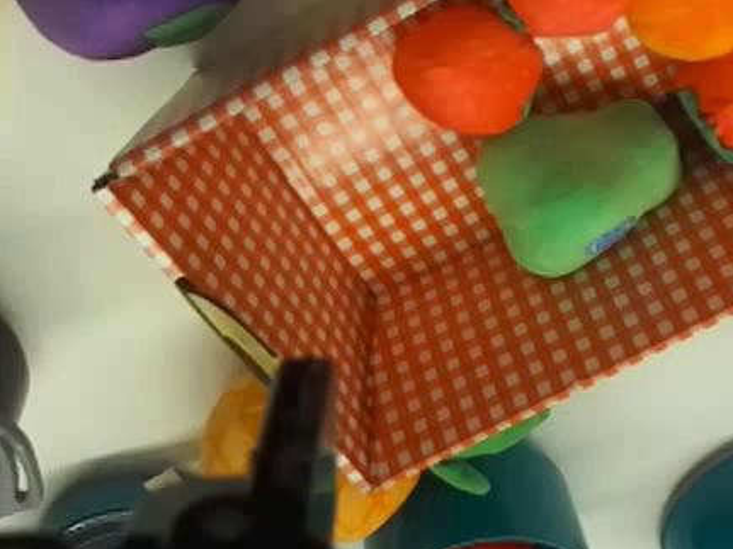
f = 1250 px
Q: Can you tell how far the box at pixel (x=577, y=328) is from the camera, in inches?
A: 19.8 inches
Q: Can you tell how far the spot at pixel (x=55, y=41) is from the camera, in inches?
A: 17.5 inches
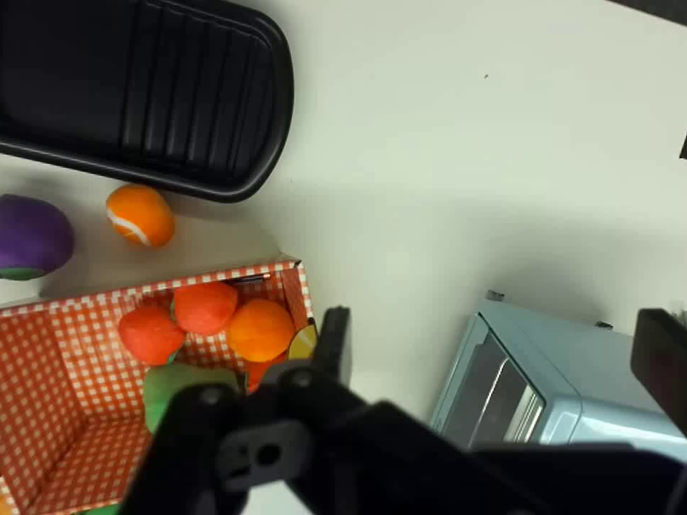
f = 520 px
Q: Can you tell how far the box at pixel (x=8, y=365) is from the camera, in inches?
A: 17.8 inches
Q: Can you tell how far the light-blue toaster at pixel (x=566, y=346) is from the camera, in inches?
A: 17.1 inches
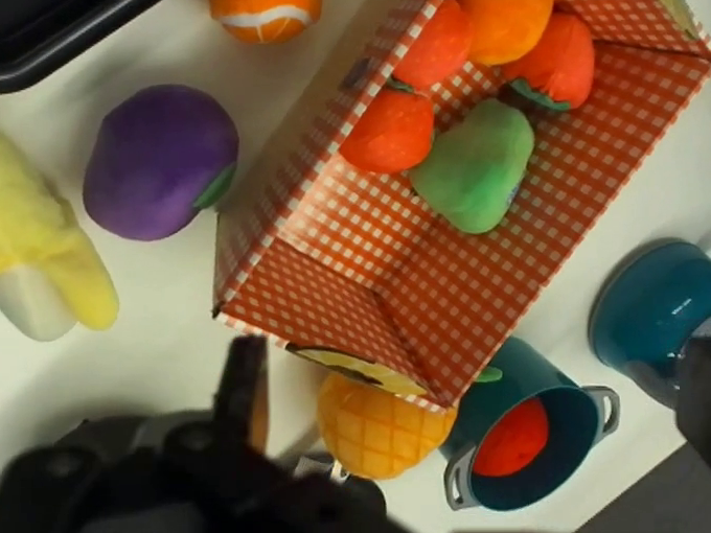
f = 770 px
Q: Can you tell how far the box at pixel (x=576, y=168) is from the camera, in inches?
A: 18.6 inches
Q: Can you tell how far the purple eggplant at pixel (x=162, y=160) is from the camera, in inches?
A: 14.3 inches
